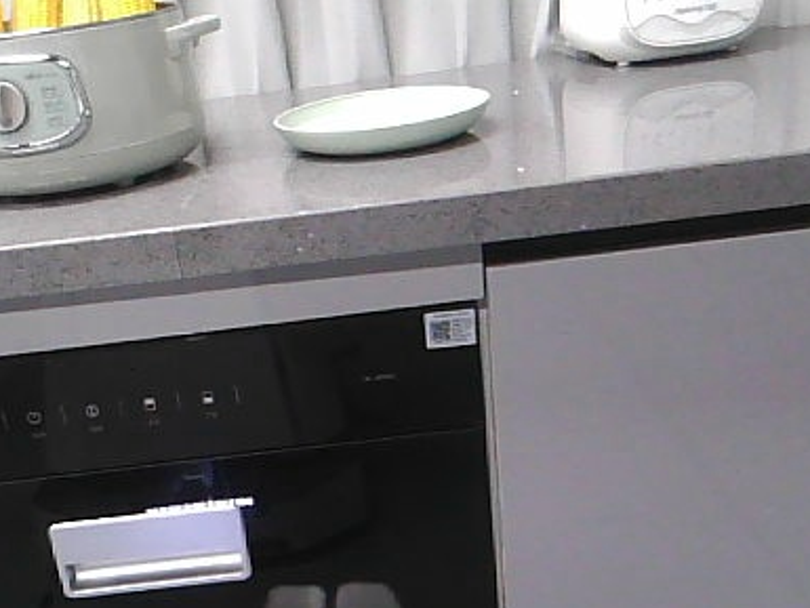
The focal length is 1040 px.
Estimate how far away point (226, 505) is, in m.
0.882
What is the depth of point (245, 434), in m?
0.853
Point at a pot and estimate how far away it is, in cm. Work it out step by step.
Location: (45, 110)
Edges: (50, 30), (71, 188)
Apparent size = sqrt((71 - 50)^2 + (188 - 30)^2) = 159 px
Actual size ≈ 12.4 cm
Distance from the camera = focal length * actual size / apparent size = 1040 * 12.4 / 159 = 81.1 cm
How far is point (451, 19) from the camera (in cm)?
131.5
